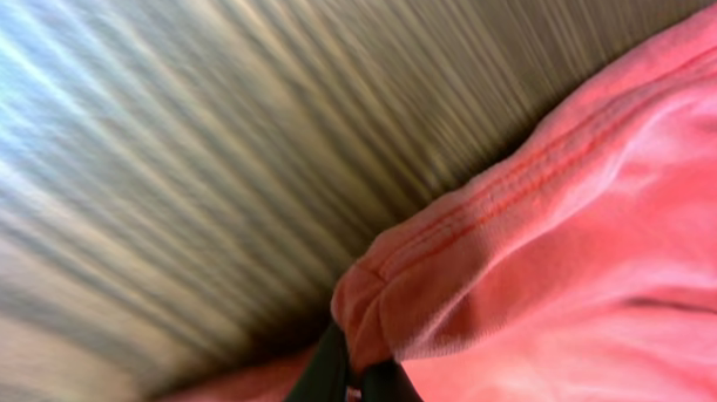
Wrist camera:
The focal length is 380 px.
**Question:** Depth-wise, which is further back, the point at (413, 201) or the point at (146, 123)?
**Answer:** The point at (413, 201).

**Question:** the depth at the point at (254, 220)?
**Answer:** 11cm.

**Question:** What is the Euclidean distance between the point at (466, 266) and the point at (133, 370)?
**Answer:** 12cm.

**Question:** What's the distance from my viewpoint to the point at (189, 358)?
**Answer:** 13cm.

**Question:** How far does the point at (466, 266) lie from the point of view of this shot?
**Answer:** 11cm.

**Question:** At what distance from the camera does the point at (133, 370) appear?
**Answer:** 13cm.

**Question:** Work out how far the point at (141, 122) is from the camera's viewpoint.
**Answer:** 9cm.

